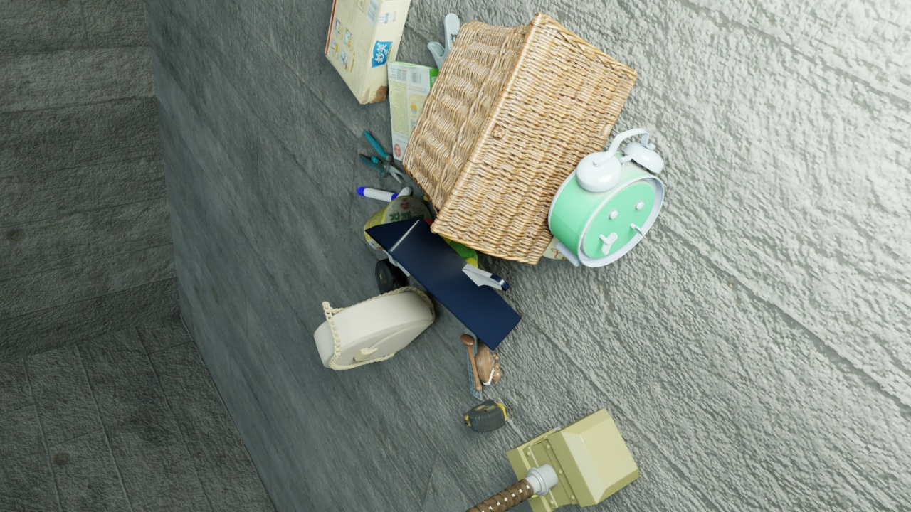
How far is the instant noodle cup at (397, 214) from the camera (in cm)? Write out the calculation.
Edges: (366, 239), (423, 202)
Physical span ~ 12.2 cm
Span in the image = sqrt((423 - 366)**2 + (239 - 202)**2) = 68 px
Focal length ~ 650 px
Distance = focal length * physical span / span in the image = 650 * 12.2 / 68 = 116.6 cm
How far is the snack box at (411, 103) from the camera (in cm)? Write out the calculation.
Edges: (432, 67), (394, 159)
Physical span ~ 16.6 cm
Span in the image = sqrt((432 - 394)**2 + (159 - 67)**2) = 100 px
Distance = focal length * physical span / span in the image = 650 * 16.6 / 100 = 107.9 cm
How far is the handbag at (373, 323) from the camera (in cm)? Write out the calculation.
Edges: (313, 338), (434, 316)
Physical span ~ 23.2 cm
Span in the image = sqrt((434 - 313)**2 + (338 - 316)**2) = 123 px
Distance = focal length * physical span / span in the image = 650 * 23.2 / 123 = 122.6 cm
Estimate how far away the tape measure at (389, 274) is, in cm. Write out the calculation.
Edges: (385, 258), (395, 289)
Physical span ~ 6.5 cm
Span in the image = sqrt((395 - 385)**2 + (289 - 258)**2) = 33 px
Distance = focal length * physical span / span in the image = 650 * 6.5 / 33 = 128.0 cm
